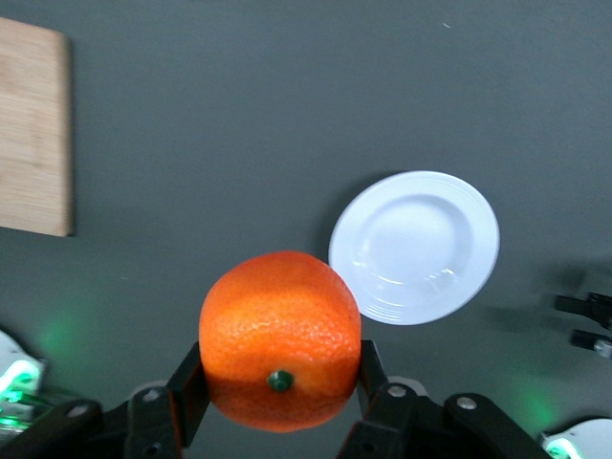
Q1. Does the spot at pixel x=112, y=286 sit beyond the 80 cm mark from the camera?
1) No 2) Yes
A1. 1

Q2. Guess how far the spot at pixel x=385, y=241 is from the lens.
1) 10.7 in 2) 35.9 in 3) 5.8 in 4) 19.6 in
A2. 4

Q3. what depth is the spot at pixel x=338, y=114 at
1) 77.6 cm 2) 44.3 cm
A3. 2

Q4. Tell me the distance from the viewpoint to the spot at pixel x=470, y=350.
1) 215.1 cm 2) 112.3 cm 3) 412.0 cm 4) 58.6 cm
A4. 4

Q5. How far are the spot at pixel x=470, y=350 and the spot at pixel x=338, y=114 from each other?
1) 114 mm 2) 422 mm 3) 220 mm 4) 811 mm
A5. 2

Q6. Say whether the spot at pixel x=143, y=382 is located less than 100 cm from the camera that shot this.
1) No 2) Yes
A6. 2

